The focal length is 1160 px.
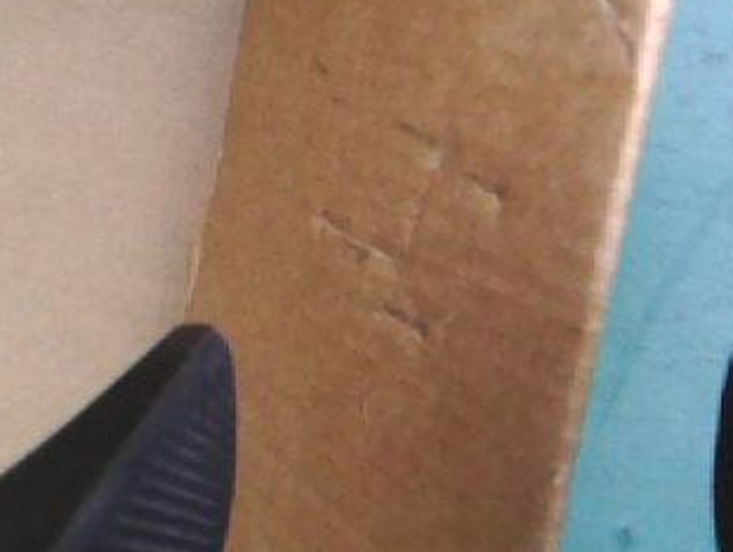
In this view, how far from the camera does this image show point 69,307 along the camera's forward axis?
10.03 inches

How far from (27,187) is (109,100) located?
0.082 feet

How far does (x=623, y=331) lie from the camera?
0.246 meters

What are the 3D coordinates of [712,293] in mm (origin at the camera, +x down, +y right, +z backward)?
(4, 73, -243)

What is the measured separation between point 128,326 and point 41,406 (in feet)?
0.080

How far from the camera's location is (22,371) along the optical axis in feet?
0.845

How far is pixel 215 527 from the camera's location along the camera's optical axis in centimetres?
11.9

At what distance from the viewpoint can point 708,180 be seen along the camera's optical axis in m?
0.239

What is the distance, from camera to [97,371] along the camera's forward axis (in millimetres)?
257

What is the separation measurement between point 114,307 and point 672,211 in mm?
119

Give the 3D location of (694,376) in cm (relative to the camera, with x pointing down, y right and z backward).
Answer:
(2.1, 6.9, -24.7)

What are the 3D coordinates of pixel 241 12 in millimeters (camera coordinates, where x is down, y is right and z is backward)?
(-54, -26, -240)

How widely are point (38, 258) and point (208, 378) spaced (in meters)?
0.151

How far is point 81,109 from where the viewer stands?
0.247 meters

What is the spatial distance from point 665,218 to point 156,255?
0.352ft

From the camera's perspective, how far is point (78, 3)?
0.796ft

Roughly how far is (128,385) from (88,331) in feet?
0.502

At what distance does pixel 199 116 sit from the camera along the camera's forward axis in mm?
245
